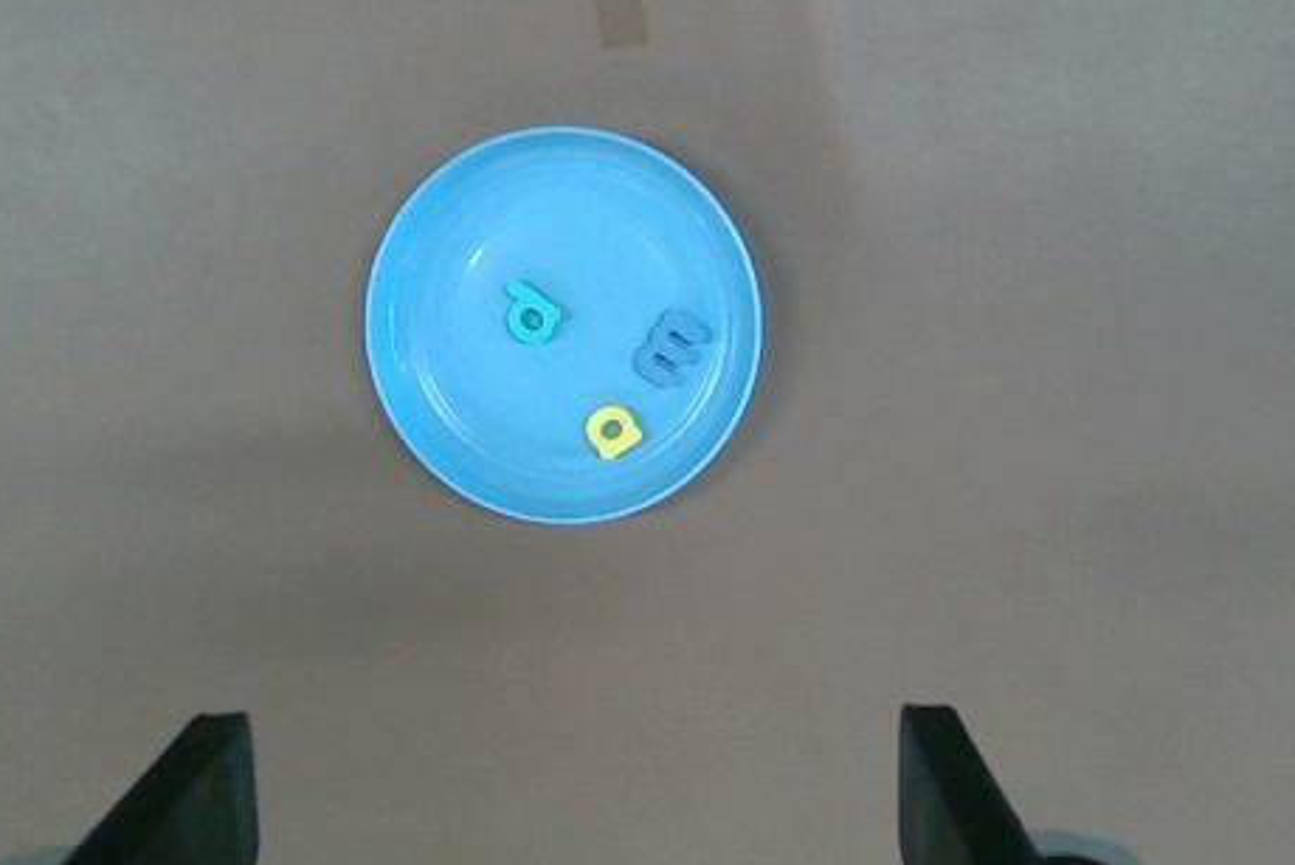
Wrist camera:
Q1. distance from camera to the blue plate @ (564, 291)?
A1. 55.8 cm.

Q2. Teleop here, how wide is the blue plate @ (564, 291) so I can set the jaws?
A2. 19.6 cm.

